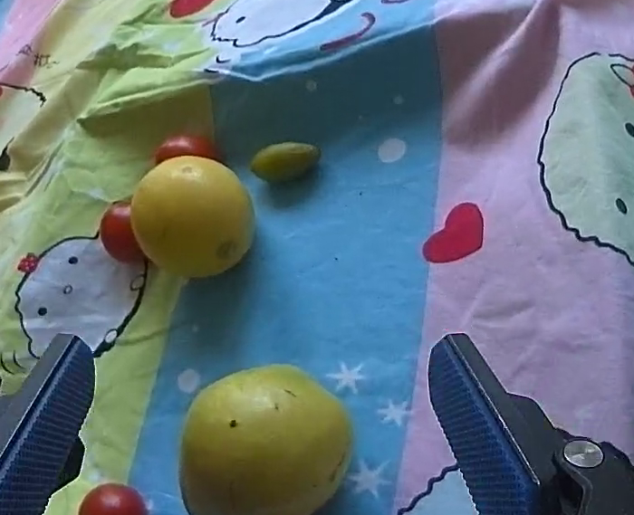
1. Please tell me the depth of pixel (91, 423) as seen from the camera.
The camera is 25.1 cm from pixel (91, 423).
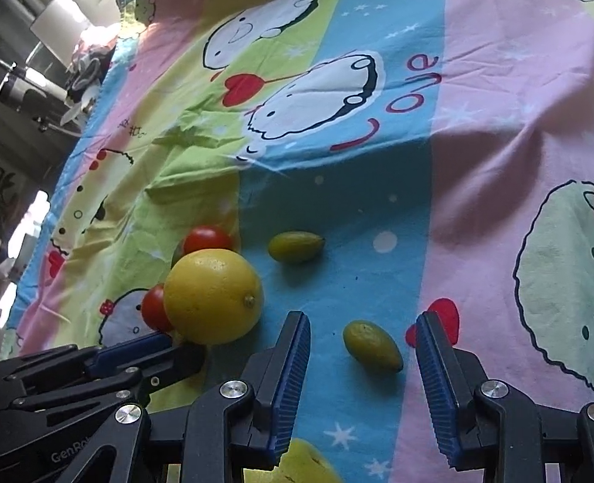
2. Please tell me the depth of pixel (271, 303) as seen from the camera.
The camera is 20.6 cm from pixel (271, 303).
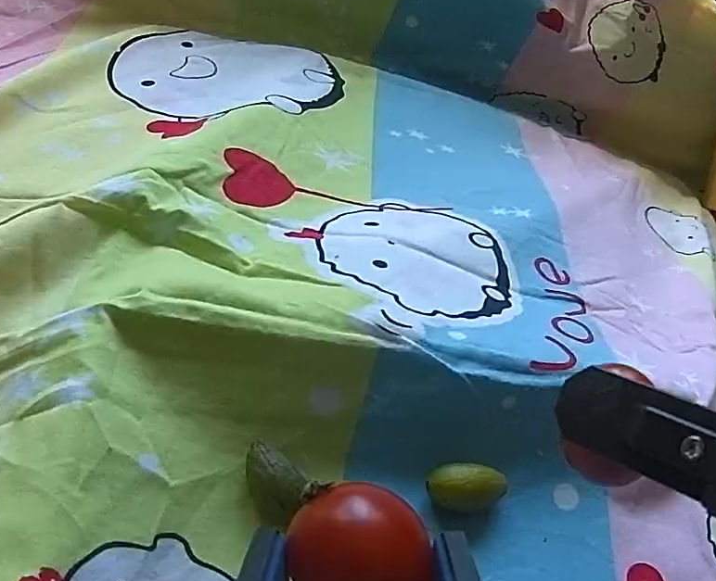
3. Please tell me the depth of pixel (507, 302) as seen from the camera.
The camera is 27.0 cm from pixel (507, 302).
